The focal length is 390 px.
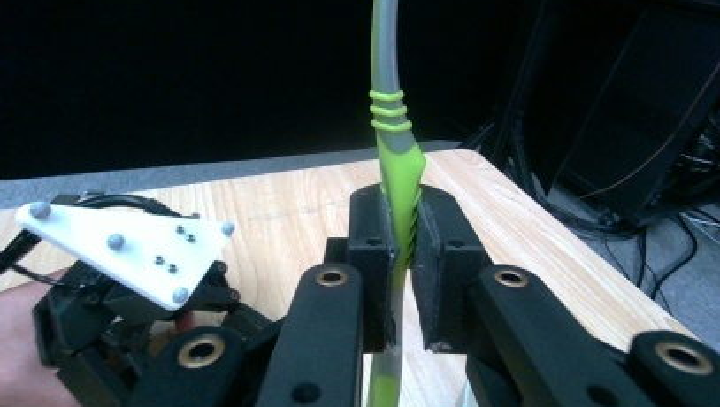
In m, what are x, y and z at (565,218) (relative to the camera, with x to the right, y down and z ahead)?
(0.755, 0.055, 1.410)

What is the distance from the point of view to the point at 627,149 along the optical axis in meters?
1.289

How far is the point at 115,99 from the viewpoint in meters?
1.074

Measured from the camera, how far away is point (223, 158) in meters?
1.243

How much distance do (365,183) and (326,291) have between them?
410 mm

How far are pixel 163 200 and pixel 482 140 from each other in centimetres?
126.0

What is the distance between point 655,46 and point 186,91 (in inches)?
54.89

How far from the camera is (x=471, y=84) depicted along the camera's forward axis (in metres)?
1.388

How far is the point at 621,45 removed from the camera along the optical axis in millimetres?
1171

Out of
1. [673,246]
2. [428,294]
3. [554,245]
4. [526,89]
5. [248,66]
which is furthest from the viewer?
[673,246]

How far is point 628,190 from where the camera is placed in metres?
1.324

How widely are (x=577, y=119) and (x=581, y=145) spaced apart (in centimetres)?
11.5

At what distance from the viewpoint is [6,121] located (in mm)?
1046

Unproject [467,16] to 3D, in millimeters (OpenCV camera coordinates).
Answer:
(353, -611, 1248)

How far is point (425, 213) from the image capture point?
92mm

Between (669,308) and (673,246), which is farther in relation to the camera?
(673,246)
